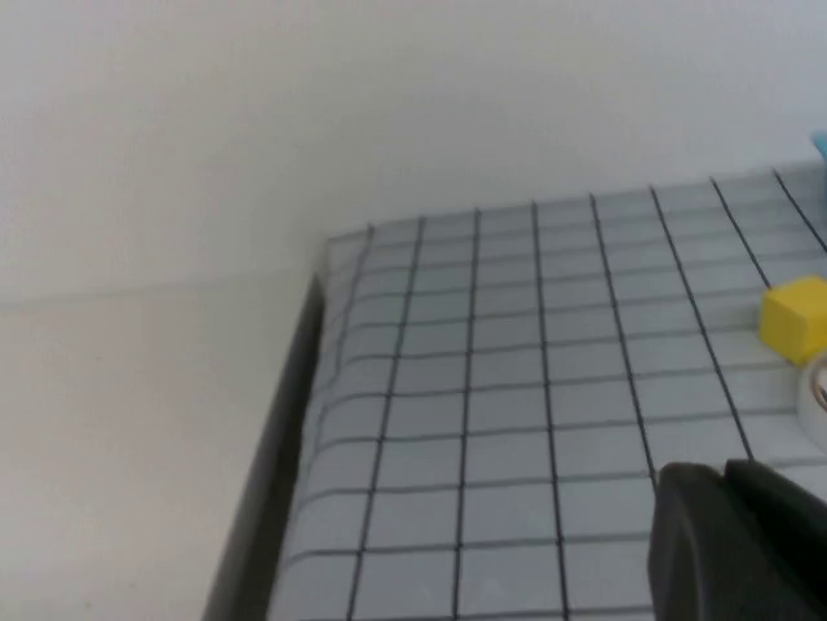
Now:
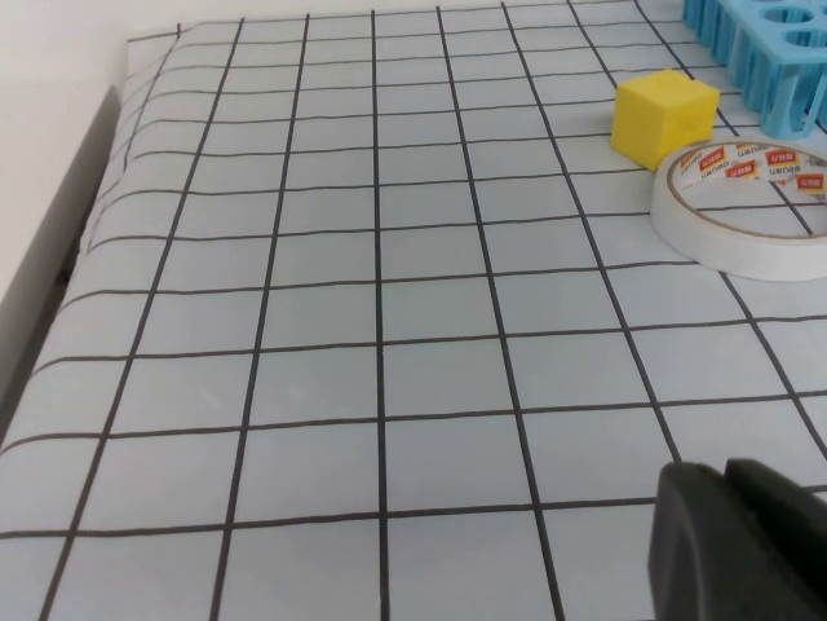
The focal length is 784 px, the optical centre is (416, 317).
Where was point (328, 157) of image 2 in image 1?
[504, 355]
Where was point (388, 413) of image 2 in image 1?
[571, 606]
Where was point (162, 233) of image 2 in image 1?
[374, 435]
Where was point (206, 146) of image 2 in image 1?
[402, 348]
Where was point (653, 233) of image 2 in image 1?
[800, 432]
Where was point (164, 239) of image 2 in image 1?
[376, 441]
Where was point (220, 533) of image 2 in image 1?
out of view
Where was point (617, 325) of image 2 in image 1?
hidden
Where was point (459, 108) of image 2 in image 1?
[616, 301]
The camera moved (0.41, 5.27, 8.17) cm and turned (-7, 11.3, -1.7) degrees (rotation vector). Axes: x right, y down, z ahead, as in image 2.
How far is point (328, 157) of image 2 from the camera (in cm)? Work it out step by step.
In image 1: (504, 355)
Lens distortion: small
With the camera's turn undone = (504, 355) rotated by (7, -11.3, 1.7) degrees = (349, 259)
Parallax in y = 259 - 157 = 102 px
Pixels from centre = 259 - 317 = -58 px
Depth = (focal length * move down - pixels from centre * move ahead) / parallax = (784 * 5.27 - (-58) * 8.17) / 102 = (4131.68 - (-473.86)) / 102 = 4605.54 / 102 = 45.2 cm
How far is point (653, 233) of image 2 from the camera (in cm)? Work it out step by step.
In image 1: (800, 432)
Lens distortion: small
With the camera's turn undone = (800, 432) rotated by (7, -11.3, 1.7) degrees = (618, 339)
Parallax in y = 339 - 233 = 106 px
Pixels from centre = 339 - 317 = 22 px
Depth = (focal length * move down - pixels from centre * move ahead) / parallax = (784 * 5.27 - 22 * 8.17) / 106 = (4131.68 - 179.74) / 106 = 3951.94 / 106 = 37.3 cm
